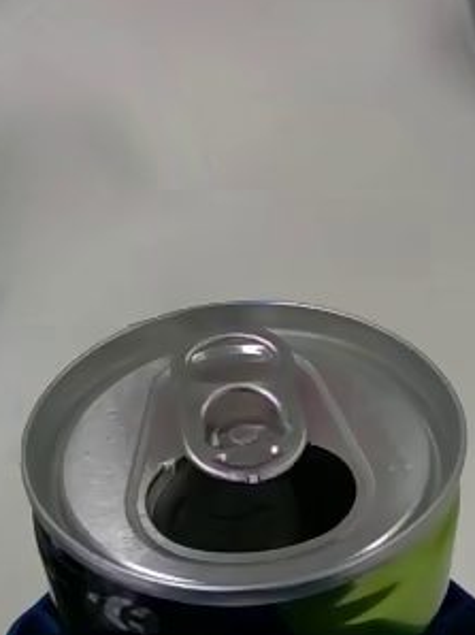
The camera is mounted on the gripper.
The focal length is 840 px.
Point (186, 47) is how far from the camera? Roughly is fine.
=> 0.61 metres
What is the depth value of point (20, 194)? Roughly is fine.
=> 0.56 metres
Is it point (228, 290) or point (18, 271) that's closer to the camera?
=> Point (228, 290)
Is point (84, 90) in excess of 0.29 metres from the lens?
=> Yep
